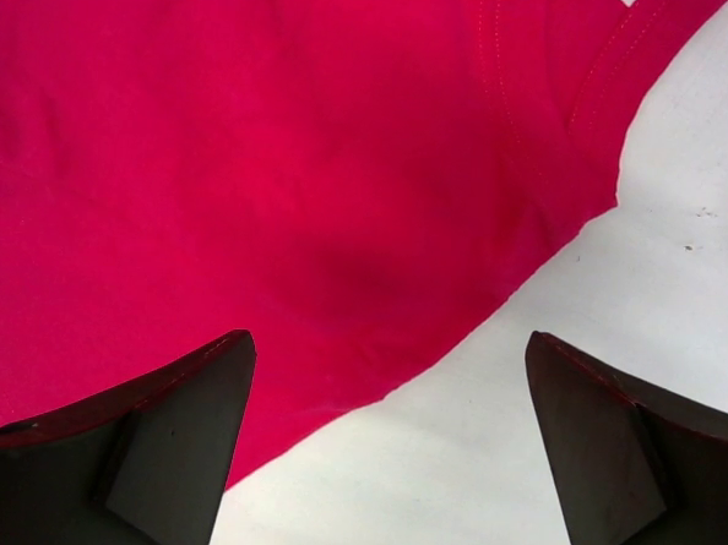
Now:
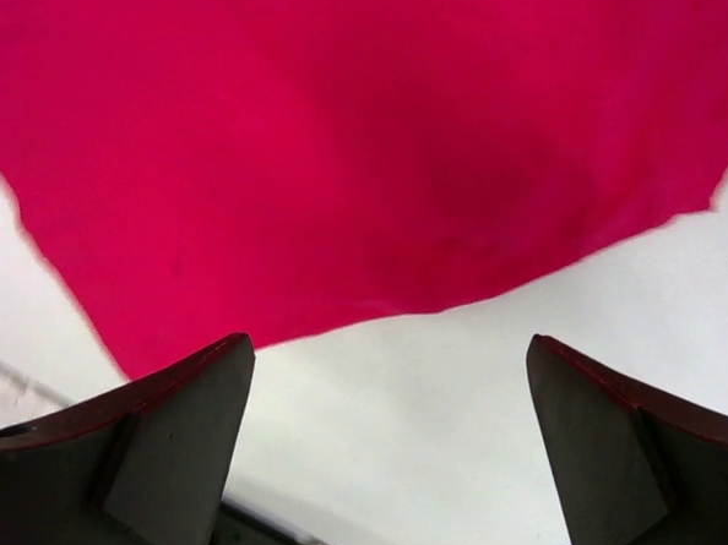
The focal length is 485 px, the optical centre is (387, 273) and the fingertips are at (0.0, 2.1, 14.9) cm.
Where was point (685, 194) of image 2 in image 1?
[582, 201]
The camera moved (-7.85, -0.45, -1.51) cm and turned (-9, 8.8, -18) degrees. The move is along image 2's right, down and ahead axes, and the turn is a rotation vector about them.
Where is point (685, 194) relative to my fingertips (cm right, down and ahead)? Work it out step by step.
Match in image 1: (582, 201)
Lens distortion: small
With the camera's turn undone = (582, 201) rotated by (9, -8.8, 18) degrees = (528, 179)
Parallax in x = 528 - 685 = -157 px
Pixels from centre = 528 - 387 = 141 px
Depth = (focal length * move right - pixels from centre * move ahead) / parallax = (485 * (-7.85) - 141 * (-1.51)) / (-157) = (-3807.25 - (-212.91)) / (-157) = -3594.34 / (-157) = 22.9 cm
Right of the camera ≈ 14.3 cm
Down from the camera ≈ -3.8 cm
From the fingertips = (right, down, depth) - fingertips = (14.3, -3.8, 22.9) - (0.0, 2.1, 14.9) = (14.3, -5.9, 8.0) cm
Would closing now pinch that exact spot? no
